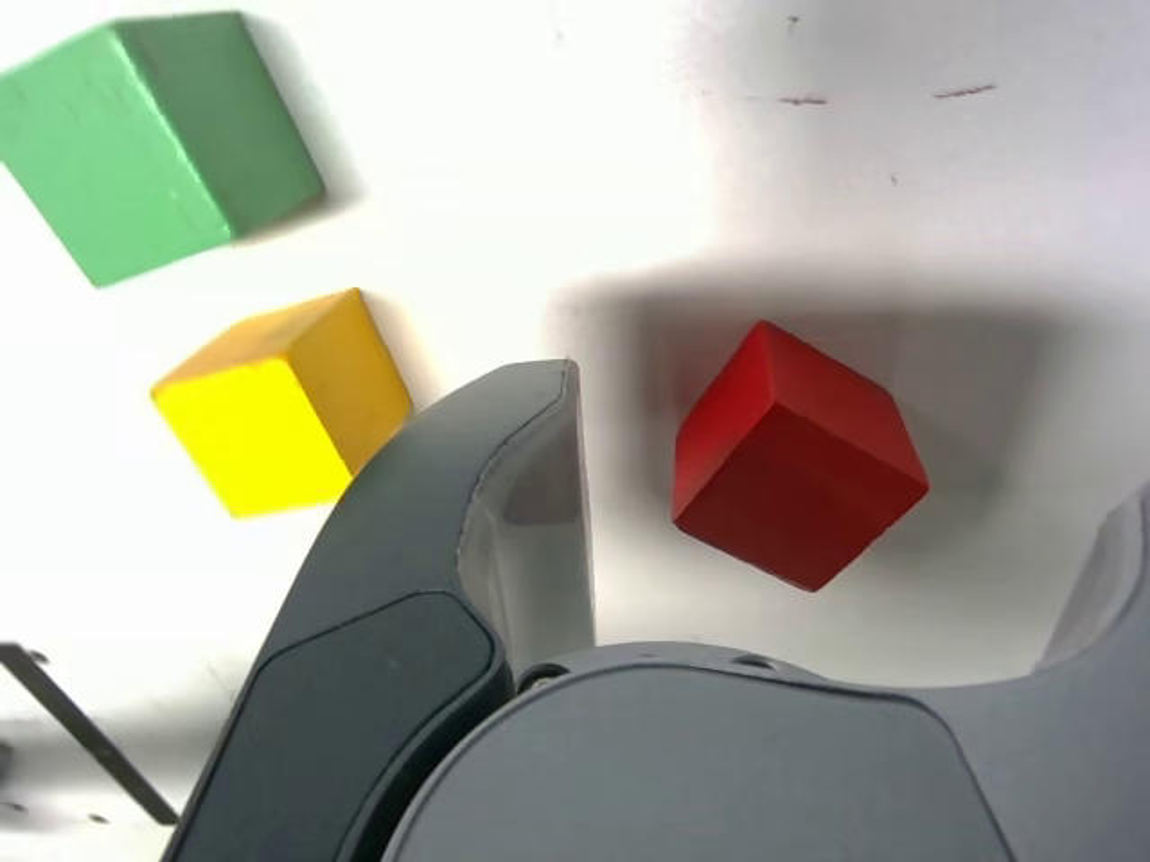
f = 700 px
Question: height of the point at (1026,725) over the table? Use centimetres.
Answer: Approximately 12.7 centimeters.

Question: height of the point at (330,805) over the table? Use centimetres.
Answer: Approximately 13.7 centimeters.

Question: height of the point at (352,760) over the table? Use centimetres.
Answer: Approximately 13.4 centimeters.

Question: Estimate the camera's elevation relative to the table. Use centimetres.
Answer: Approximately 16.5 centimeters.

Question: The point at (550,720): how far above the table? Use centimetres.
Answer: Approximately 13.0 centimeters.

